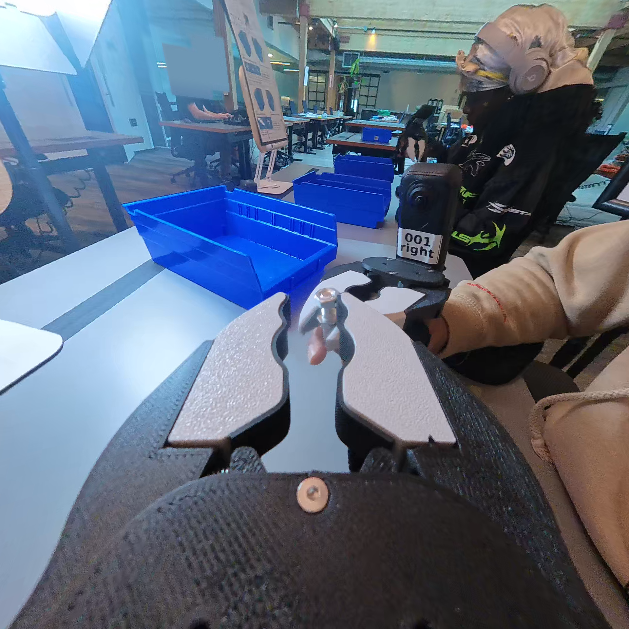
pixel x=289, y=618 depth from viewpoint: 3.7 centimetres
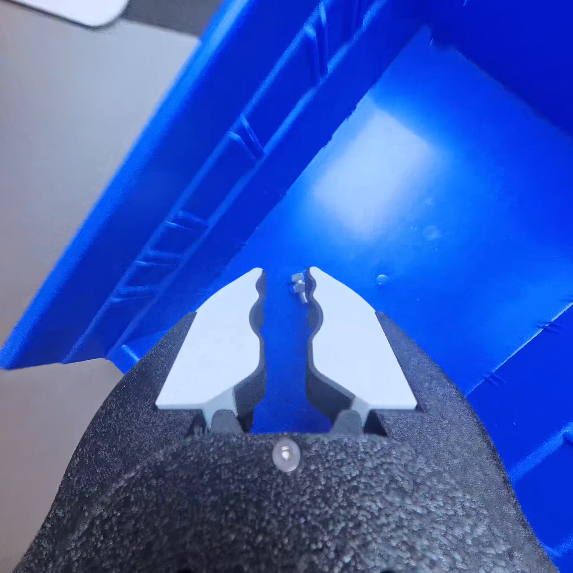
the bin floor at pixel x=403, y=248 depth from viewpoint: 16.2 centimetres
